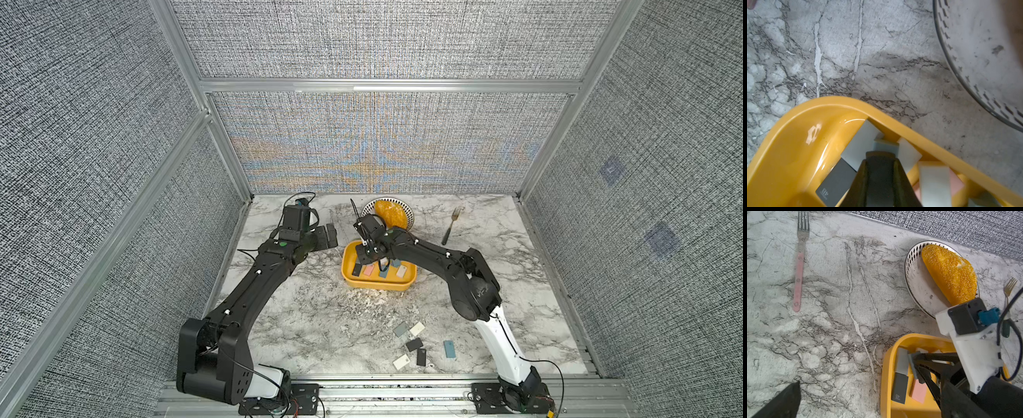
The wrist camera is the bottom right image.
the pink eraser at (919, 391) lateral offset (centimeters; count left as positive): -9.5
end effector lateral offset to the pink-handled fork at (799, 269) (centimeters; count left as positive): 13.2
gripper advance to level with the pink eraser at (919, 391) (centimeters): 11.0
